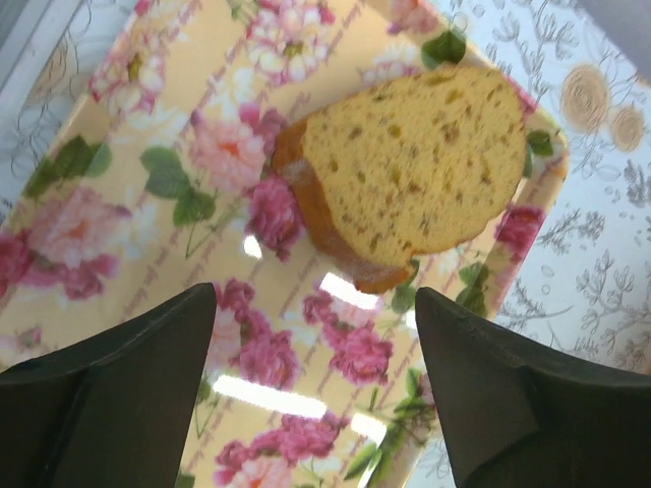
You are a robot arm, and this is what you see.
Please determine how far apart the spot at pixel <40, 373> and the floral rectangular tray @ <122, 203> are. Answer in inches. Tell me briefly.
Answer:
I'd say 4.2 in.
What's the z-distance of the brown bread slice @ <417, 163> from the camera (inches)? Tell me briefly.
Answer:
Around 6.8 in.
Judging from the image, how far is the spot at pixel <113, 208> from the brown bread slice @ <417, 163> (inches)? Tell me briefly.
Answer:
roughly 5.0 in
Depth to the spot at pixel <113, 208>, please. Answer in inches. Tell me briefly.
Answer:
Estimated at 6.3 in.
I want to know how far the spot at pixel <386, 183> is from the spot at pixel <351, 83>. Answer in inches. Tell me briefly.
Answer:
It comes to 2.1 in.
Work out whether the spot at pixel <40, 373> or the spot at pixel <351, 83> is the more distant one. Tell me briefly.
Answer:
The spot at pixel <351, 83> lies farther out.
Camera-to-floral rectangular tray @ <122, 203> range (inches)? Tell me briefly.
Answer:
About 6.4 in.
